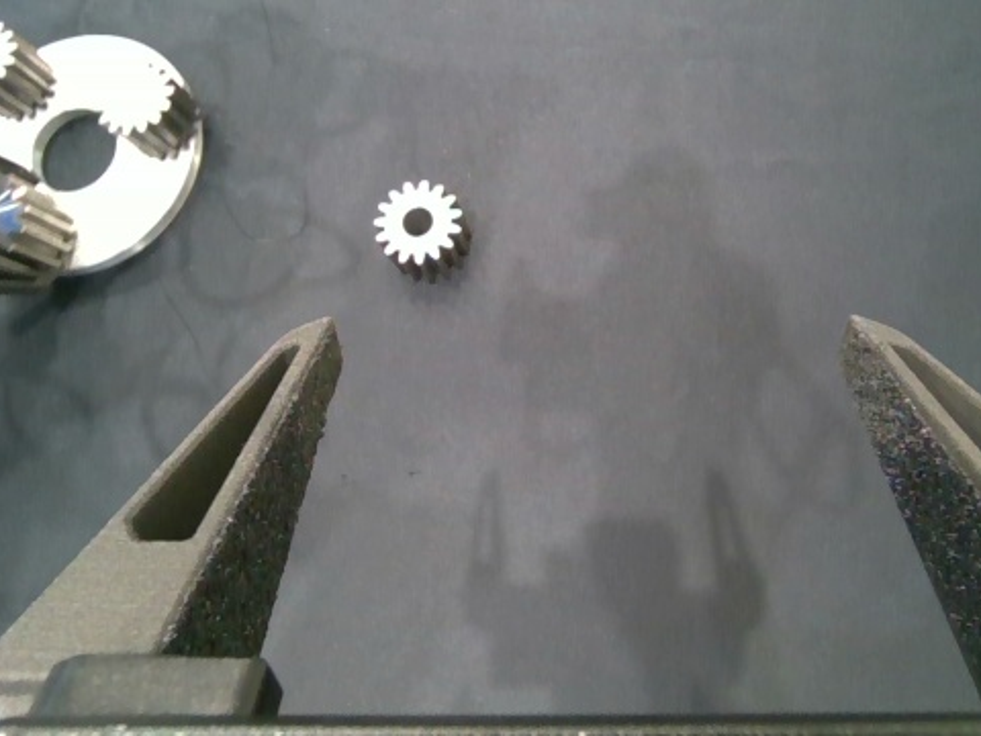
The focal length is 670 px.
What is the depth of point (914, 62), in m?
0.33
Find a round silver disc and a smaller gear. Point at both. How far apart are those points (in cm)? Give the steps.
Round silver disc: pixel (125, 205), depth ≈ 34.6 cm
Smaller gear: pixel (422, 223), depth ≈ 32.1 cm
Gap across the image ≈ 16.1 cm
Depth gap = 34.6 - 32.1 = 2.5 cm
Straight-line distance = √(gap across the image² + depth gap²) = √(16.1² + 2.5²) = 16.3 cm
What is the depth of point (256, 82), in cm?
36.5
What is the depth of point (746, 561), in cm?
29.4
